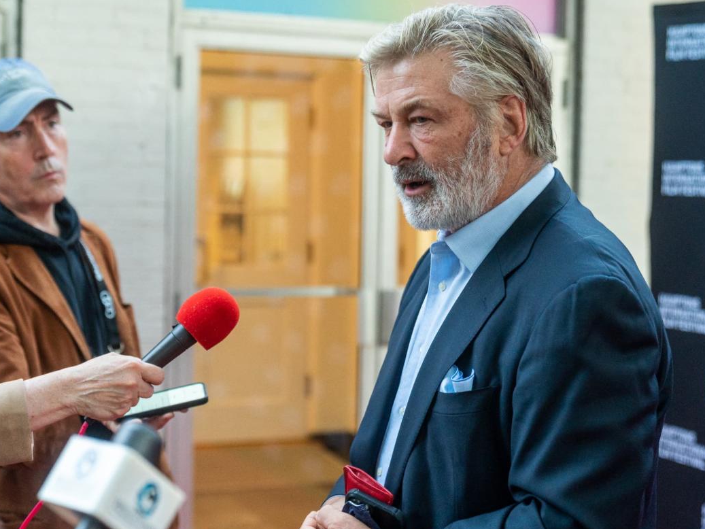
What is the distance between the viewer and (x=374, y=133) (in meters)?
4.02

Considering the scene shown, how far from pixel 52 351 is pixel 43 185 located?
0.46 metres

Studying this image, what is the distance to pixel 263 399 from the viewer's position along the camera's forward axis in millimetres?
6379

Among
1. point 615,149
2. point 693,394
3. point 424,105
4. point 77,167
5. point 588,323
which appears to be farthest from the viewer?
point 615,149

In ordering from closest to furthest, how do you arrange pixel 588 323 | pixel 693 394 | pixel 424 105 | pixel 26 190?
pixel 588 323 → pixel 424 105 → pixel 26 190 → pixel 693 394

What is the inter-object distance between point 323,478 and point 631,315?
14.8ft

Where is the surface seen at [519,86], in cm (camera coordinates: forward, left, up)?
(146, -29, 31)

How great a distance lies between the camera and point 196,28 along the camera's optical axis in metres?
3.74

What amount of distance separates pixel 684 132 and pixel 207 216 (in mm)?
3984

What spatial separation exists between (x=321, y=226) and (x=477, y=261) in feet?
16.2

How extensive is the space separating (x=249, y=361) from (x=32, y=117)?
4.18 metres

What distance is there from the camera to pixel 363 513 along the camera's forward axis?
4.56 feet

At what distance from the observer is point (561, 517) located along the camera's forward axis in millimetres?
1164

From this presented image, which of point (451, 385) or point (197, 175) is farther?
point (197, 175)

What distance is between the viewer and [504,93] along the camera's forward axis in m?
1.44

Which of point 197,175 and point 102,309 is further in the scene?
point 197,175

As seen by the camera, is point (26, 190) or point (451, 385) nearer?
point (451, 385)

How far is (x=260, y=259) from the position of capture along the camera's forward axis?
20.8 ft

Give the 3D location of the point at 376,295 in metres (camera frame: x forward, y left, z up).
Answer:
(4.13, -0.12, -0.15)

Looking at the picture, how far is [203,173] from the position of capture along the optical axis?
237 inches

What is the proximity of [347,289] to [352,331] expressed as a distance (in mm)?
1958

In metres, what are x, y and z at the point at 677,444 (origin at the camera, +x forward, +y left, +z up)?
(2.77, -1.06, -0.59)

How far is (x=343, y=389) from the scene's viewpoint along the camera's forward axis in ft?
20.9
